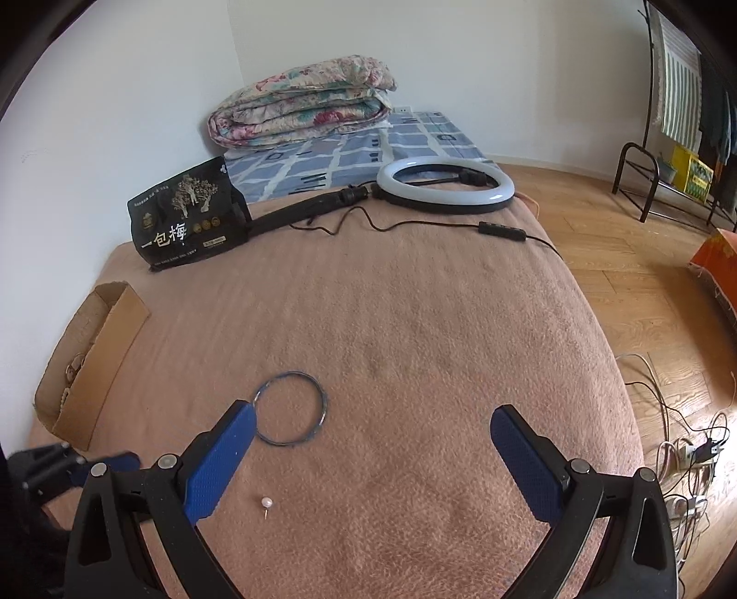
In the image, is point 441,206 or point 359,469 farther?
point 441,206

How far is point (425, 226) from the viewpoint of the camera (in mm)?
383

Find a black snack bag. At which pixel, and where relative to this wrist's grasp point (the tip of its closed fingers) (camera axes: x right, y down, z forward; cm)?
(189, 214), offset (-30.9, -21.6, 25.6)

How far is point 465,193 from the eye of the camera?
14.89 inches

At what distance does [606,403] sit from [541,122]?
1.686 m

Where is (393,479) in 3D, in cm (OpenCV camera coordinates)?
(1.7, 11.7, 18.3)

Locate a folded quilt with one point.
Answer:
(302, 104)

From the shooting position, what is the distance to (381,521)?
163 millimetres

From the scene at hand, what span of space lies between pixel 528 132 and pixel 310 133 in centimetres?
121.3

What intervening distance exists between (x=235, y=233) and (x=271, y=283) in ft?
0.486

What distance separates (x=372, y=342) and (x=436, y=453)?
117mm

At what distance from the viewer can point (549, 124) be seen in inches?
42.90

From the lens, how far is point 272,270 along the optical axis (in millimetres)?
362

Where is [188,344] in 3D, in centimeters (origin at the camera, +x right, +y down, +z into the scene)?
(-22.2, 3.0, 29.4)

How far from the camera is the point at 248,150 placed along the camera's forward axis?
3.038 feet

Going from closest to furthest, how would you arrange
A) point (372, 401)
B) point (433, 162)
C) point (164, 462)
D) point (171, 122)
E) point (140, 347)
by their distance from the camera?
point (164, 462)
point (372, 401)
point (140, 347)
point (433, 162)
point (171, 122)

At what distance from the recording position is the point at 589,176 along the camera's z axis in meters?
1.260

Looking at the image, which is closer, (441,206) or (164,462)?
(164,462)

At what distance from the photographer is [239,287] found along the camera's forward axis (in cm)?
34.8

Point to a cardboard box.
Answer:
[90, 349]

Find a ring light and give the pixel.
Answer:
(444,185)
